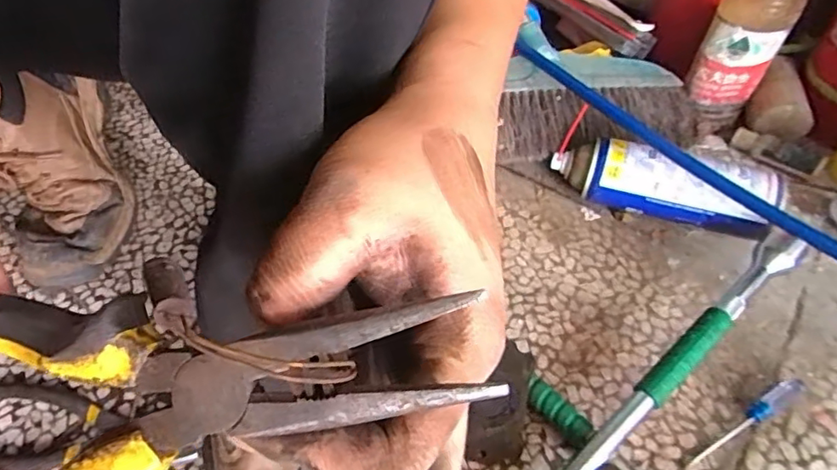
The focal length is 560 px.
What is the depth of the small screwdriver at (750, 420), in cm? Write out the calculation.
Edges: (688, 469), (796, 379)
Real size parallel to the image plane ≈ 10.2 cm
Apparent size = √((796 − 688)² + (469 − 379)²) = 141 px
Depth = focal length × real size / apparent size = 560 × 10.2 / 141 = 40.5 cm
